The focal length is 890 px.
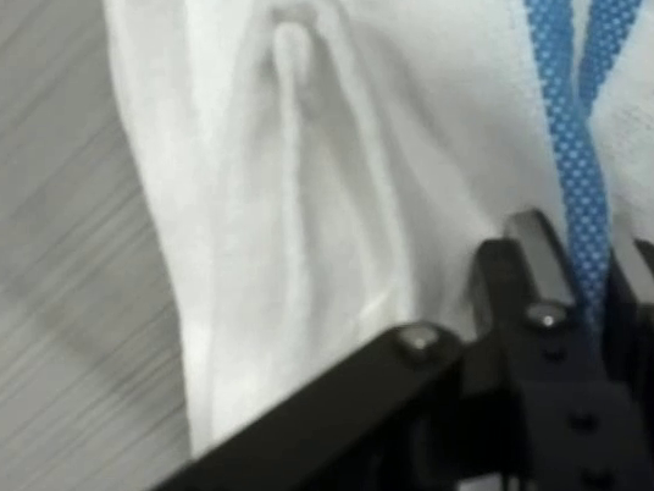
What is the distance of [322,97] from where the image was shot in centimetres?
16.4

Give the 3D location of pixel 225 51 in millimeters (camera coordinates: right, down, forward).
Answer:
(-19, -37, 169)

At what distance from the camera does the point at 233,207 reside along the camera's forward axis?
0.568 feet

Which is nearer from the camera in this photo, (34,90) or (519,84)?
(519,84)

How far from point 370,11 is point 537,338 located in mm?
69

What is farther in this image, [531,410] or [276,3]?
[276,3]

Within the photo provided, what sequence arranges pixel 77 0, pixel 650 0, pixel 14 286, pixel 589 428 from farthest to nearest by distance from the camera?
1. pixel 14 286
2. pixel 77 0
3. pixel 650 0
4. pixel 589 428

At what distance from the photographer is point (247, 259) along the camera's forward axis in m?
0.18

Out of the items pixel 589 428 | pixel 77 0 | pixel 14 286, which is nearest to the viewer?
pixel 589 428

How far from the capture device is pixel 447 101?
0.521 ft

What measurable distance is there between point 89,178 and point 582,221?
0.337 feet

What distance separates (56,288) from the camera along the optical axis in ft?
0.67

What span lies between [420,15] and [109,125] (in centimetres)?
7.1

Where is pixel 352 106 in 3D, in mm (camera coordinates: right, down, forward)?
(5, -25, 161)

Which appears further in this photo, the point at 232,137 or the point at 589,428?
the point at 232,137

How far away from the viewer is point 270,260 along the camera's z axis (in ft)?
0.58

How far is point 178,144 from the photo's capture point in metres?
0.18

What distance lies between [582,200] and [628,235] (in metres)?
0.01

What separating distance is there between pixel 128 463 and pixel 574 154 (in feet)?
0.42

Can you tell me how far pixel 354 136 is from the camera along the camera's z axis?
16.5 cm

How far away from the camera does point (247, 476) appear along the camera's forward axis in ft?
0.32

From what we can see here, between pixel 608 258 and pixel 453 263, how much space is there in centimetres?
3.2

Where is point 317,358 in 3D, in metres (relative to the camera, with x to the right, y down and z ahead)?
(-0.002, 0.022, 0.178)
